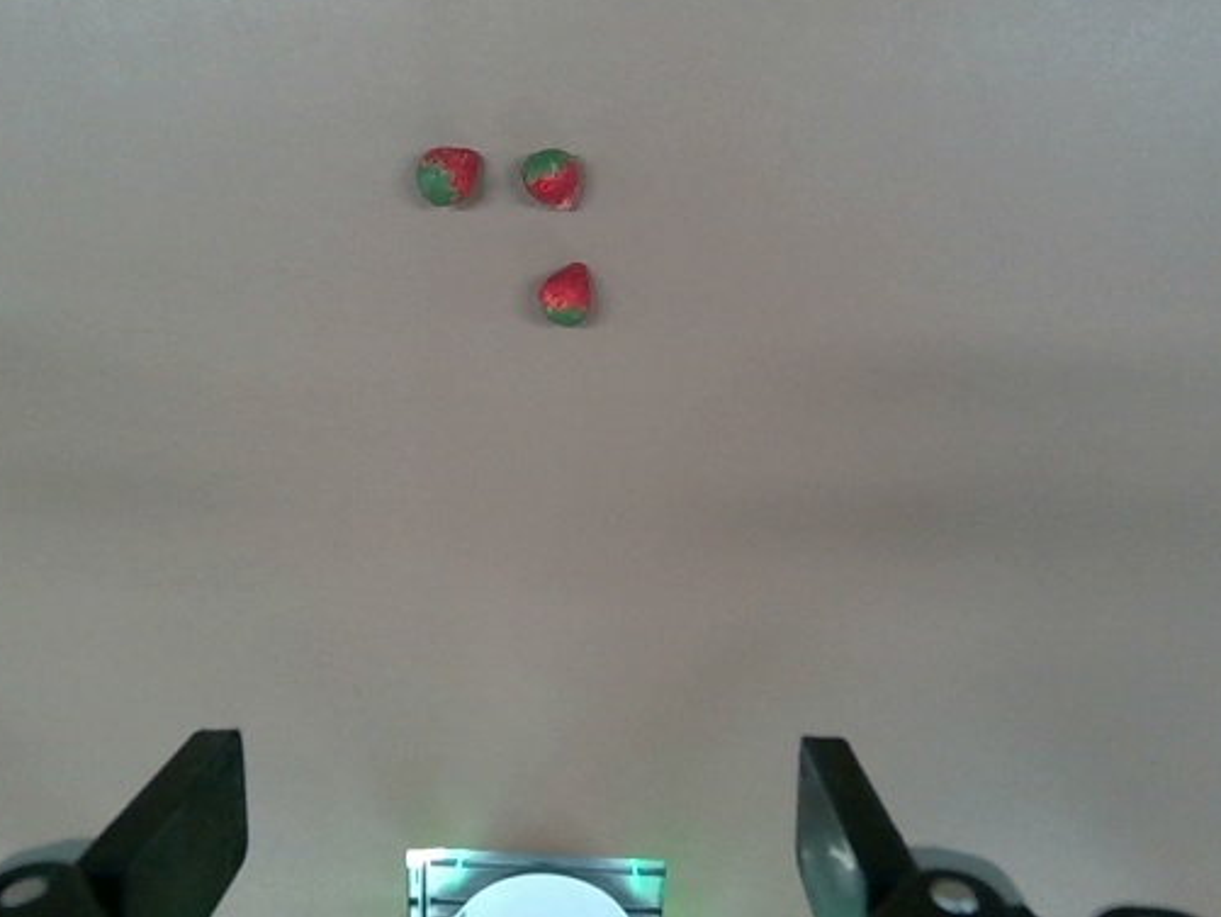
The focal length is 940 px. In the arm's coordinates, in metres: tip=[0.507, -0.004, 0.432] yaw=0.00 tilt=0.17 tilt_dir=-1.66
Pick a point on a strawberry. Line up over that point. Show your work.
Strawberry: pixel (448, 169)
Going straight down, the gripper lands at: (576, 318)
Offset right in the image ≈ -0.071 m
Offset up in the image ≈ 0.088 m
Image right, in the arm's axes = (cos(yaw), sin(yaw)) = (cos(0.00), sin(0.00)) = (1.000, 0.000)
Image up, in the arm's axes = (-sin(yaw), cos(yaw)) = (0.000, 1.000)
Move = offset right · image right + offset up · image up = -0.071 · (1.000, 0.000) + 0.088 · (0.000, 1.000) = (-0.071, 0.088) m
Goal = tip + move = (0.507, -0.004) + (-0.071, 0.088) = (0.436, 0.084) m
Distance to move = √((-0.071)² + 0.088²) = 0.113 m
Lined up already (within 0.02 m)? 0.113 ≥ 0.02, so no
